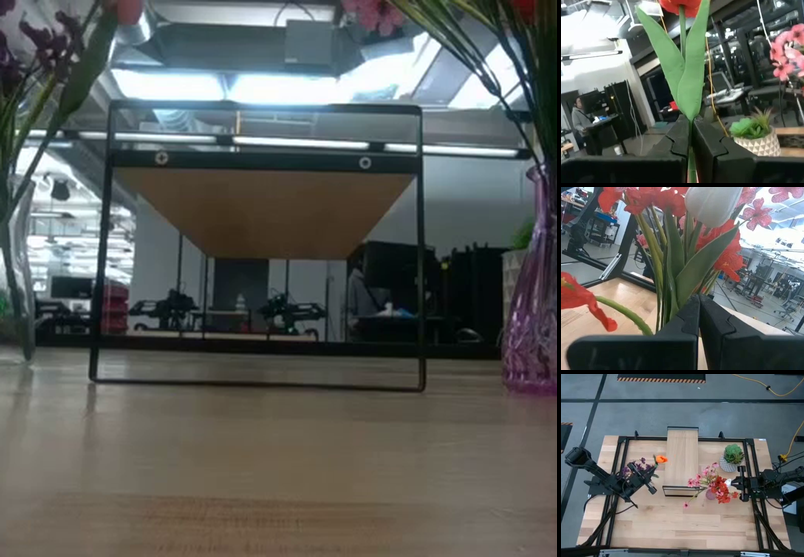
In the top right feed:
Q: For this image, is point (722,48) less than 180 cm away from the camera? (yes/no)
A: No.
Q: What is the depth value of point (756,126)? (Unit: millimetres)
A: 539 mm.
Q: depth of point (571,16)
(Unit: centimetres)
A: 270.7 cm.
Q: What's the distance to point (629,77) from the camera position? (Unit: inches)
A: 181.2 in.
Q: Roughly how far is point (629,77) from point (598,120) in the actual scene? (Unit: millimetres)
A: 1966 mm.
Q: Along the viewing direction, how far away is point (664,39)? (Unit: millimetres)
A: 105 mm.
